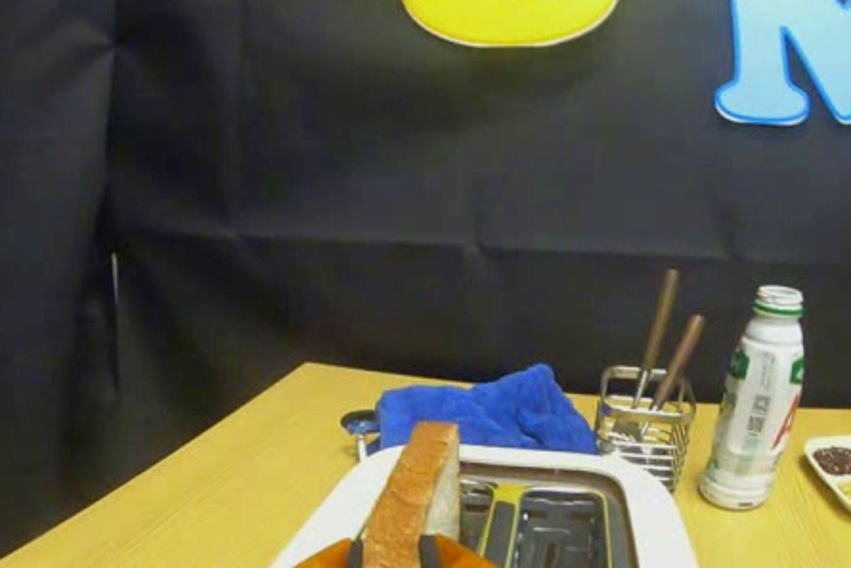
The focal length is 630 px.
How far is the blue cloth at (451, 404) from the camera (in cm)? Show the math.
Actual size ~ 16.5 cm
Edges: (377, 403), (574, 408)
Apparent size = sqrt((574 - 377)**2 + (408 - 403)**2) = 197 px
Distance from the camera = focal length * actual size / apparent size = 630 * 16.5 / 197 = 52.8 cm
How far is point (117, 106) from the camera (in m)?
0.872
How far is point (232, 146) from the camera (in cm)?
82.4
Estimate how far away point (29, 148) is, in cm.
75.7
